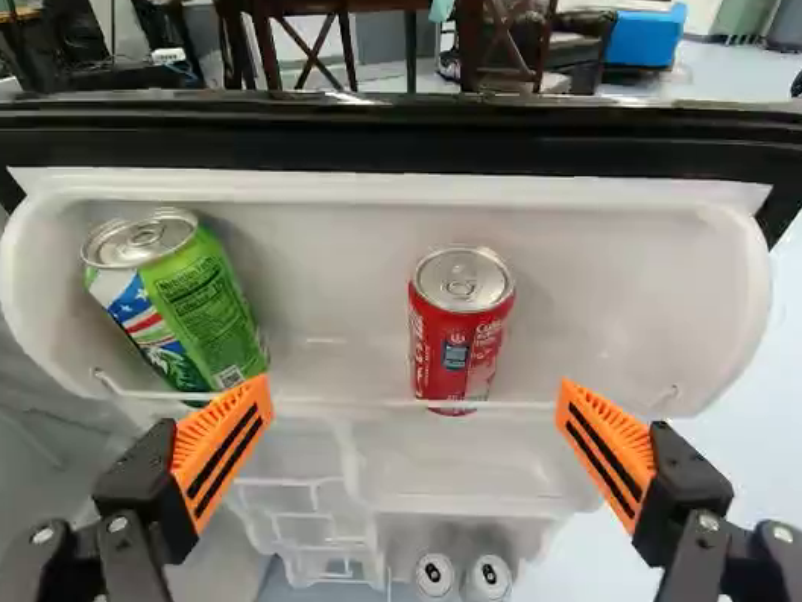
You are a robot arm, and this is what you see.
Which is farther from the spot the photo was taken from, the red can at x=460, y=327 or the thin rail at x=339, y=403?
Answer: The thin rail is farther.
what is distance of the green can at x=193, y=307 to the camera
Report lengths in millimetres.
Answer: 190 millimetres from the camera.
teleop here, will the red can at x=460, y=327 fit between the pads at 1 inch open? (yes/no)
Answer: No
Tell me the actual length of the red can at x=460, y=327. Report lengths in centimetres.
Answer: About 9.0 centimetres.
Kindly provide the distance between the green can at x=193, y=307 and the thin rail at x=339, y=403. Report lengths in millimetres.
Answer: I get 98 millimetres.
